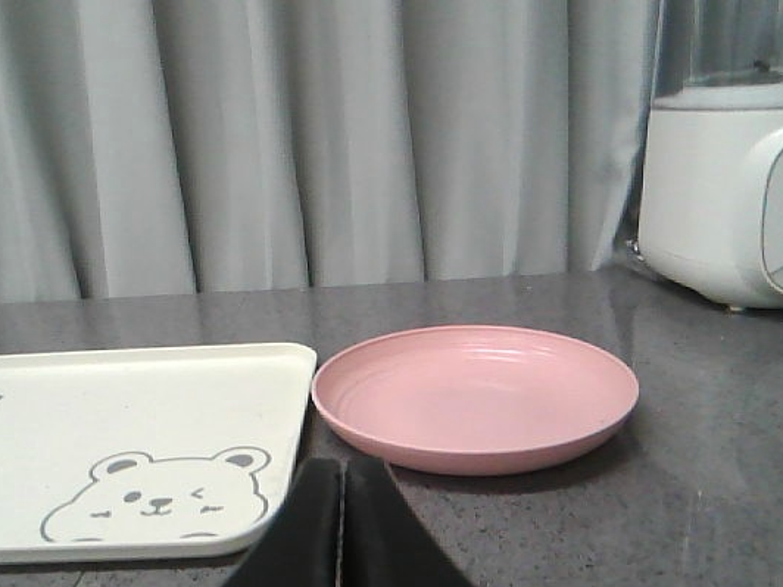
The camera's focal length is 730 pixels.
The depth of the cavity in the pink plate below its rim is 0.023 meters.
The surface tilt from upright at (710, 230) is 3°.
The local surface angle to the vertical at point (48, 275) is 4°.
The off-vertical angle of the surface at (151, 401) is 89°.
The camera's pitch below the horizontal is 16°.
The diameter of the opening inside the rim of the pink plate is 0.191 meters.
